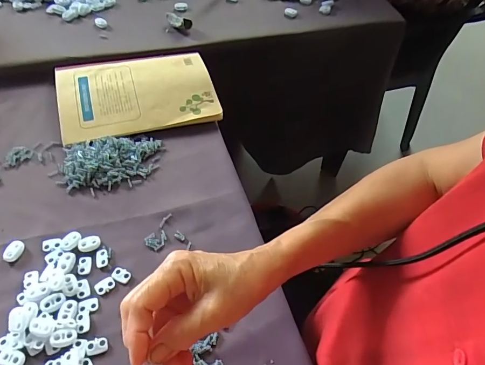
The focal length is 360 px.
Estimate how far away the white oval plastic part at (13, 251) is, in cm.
37.1
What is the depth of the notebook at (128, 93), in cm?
50.0
